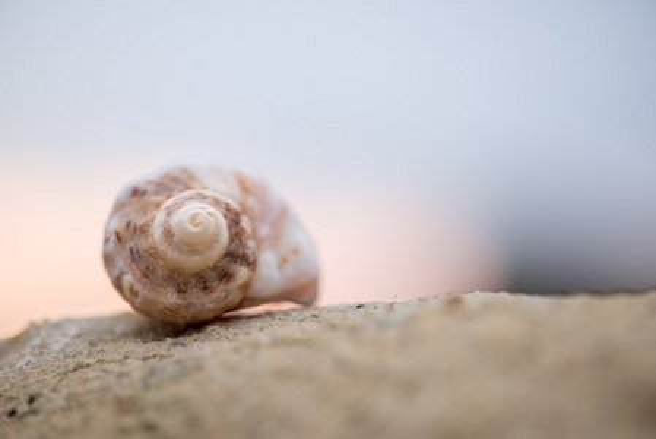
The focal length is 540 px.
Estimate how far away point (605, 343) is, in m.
0.039
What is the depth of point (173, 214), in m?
0.069
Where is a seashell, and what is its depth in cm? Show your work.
Location: (206, 243)
Endpoints: (105, 233), (314, 253)
Size in the image = √((314 − 105)² + (253 − 233)²) = 210 px
Actual size ≈ 2.8 cm
Distance from the camera = focal length × actual size ÷ size in the image = 540 × 2.8 ÷ 210 = 7.2 cm
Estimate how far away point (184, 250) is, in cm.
6.8
